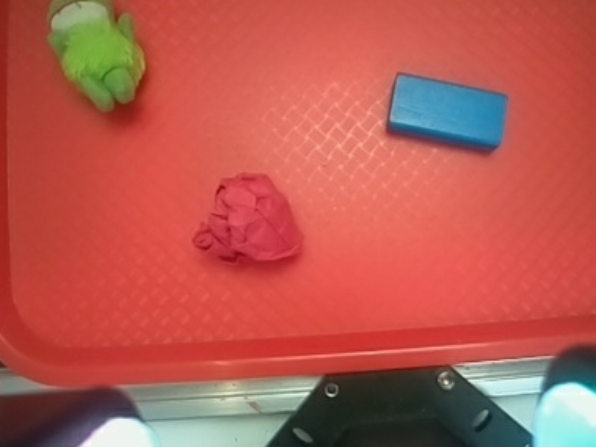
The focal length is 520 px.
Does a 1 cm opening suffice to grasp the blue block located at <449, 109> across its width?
no

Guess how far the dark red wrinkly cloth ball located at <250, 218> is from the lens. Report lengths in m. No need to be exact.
around 0.24 m

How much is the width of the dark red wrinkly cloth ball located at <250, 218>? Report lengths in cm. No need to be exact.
around 4 cm

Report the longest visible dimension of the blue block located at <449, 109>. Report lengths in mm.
around 60 mm

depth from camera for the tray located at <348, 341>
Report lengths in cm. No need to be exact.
around 27 cm

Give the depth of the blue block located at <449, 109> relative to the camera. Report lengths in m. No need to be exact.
around 0.27 m

